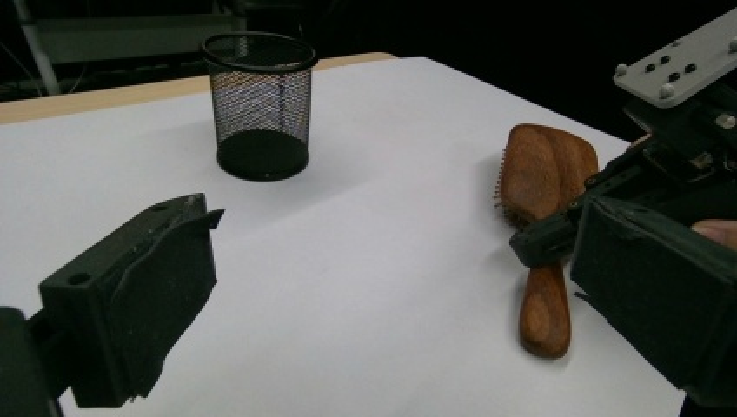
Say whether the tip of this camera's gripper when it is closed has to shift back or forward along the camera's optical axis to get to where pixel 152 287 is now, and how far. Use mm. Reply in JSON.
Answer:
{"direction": "back", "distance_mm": 43}

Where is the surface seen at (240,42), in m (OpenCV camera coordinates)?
(-0.107, -0.139, 0.315)

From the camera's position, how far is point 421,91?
54.3 cm

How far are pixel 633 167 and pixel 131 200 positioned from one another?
0.351 metres

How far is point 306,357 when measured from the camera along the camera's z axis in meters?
0.205

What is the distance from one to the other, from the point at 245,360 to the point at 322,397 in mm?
45

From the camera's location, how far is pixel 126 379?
6.3 centimetres

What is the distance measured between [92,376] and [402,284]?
20.8 cm

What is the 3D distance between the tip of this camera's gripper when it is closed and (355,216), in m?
0.194

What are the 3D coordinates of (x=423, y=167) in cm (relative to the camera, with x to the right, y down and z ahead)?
(5.5, -4.1, 37.8)

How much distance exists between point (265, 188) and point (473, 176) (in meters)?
0.203

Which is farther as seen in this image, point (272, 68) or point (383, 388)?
point (272, 68)

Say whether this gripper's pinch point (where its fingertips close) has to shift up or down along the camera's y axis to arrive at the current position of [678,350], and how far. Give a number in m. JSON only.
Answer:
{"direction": "down", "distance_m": 0.024}

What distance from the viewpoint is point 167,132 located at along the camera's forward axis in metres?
0.362

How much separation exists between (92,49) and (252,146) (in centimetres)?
151.7

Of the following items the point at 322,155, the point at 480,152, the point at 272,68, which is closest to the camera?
the point at 272,68

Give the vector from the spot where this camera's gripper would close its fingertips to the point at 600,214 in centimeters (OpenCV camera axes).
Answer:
(4.2, -0.1, -2.8)

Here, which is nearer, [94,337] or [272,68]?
[94,337]

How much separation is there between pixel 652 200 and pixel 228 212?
278mm

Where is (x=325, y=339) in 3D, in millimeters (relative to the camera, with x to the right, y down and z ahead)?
(-24, 75, 215)

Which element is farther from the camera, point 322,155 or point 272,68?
point 322,155

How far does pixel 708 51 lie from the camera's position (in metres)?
0.187

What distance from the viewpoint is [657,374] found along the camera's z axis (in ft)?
0.752

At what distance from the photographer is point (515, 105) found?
1.834 ft

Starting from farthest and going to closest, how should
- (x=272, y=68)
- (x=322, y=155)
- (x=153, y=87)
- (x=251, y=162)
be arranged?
(x=153, y=87) → (x=322, y=155) → (x=251, y=162) → (x=272, y=68)

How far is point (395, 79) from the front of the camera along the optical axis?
570mm

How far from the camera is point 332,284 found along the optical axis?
0.248 metres
